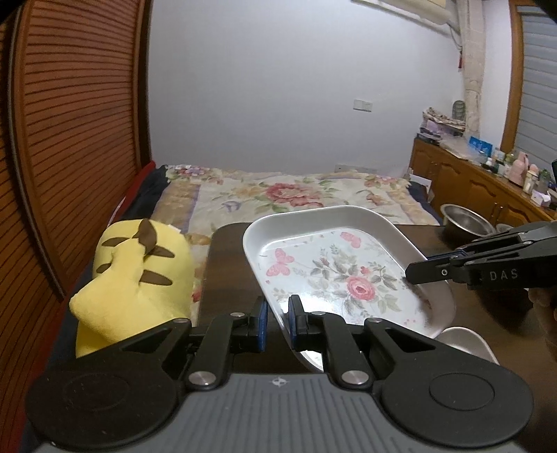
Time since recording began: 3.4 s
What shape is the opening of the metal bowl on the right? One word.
Round
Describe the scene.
A black gripper holds a white dish with pink flowers over a dark surface in a room with pale walls. A yellow plush-looking item with brown spots lies on the left, near a floral cloth. On the right are metal bowls and a wooden cabinet with assorted items on top.
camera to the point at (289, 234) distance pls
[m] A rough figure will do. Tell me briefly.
Somewhere near 0.2m.
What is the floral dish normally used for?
Serving or holding food
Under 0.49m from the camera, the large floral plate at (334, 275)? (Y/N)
Y
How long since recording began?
3.4 seconds
